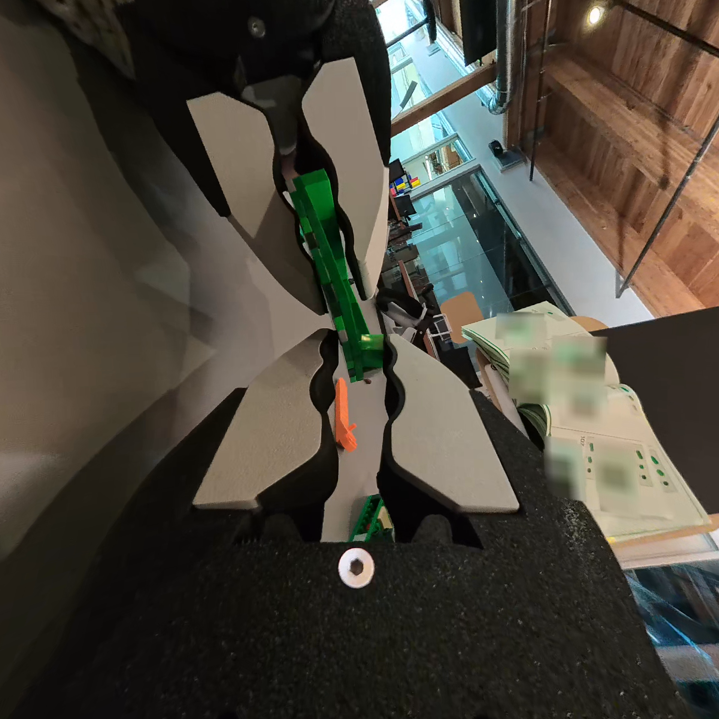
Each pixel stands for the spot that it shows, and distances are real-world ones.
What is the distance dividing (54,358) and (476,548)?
121 mm

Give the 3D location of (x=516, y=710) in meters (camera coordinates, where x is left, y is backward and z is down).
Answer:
(-0.019, -0.037, 0.043)

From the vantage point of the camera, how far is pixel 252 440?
0.076 metres

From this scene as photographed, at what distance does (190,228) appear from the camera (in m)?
0.164

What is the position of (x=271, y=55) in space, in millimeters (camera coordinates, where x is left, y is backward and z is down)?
(34, -116, -116)

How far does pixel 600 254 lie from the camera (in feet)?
12.636

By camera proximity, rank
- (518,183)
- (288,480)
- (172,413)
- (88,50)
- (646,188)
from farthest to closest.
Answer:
(518,183) → (646,188) → (88,50) → (172,413) → (288,480)

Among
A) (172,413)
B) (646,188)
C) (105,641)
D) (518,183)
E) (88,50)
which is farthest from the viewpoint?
(518,183)

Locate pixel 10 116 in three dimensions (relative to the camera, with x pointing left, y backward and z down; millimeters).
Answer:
(114, -99, -80)

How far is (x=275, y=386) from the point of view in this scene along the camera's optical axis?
9.4 centimetres

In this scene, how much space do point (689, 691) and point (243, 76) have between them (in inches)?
233.46

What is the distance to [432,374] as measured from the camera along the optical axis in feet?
0.329

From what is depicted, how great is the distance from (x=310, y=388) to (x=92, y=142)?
0.140 metres

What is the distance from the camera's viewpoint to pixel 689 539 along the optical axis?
9.035 feet

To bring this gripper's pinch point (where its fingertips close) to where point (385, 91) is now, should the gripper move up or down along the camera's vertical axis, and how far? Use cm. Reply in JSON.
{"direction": "up", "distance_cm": 9.8}

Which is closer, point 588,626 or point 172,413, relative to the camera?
point 588,626

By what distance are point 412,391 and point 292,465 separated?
0.139ft

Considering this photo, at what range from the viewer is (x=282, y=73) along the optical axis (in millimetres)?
124

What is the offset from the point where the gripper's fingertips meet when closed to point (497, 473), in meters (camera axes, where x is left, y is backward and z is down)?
(-0.032, 0.074, 0.036)

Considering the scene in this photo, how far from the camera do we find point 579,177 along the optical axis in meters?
4.226

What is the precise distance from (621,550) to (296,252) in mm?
4173

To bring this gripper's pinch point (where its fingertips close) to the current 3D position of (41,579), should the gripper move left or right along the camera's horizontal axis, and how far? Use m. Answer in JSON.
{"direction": "left", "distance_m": 0.075}

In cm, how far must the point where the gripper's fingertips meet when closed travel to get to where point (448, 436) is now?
7.5

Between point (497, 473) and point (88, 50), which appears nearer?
point (497, 473)

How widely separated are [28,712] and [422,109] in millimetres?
5666

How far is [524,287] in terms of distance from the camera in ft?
14.560

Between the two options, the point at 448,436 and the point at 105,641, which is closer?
the point at 105,641
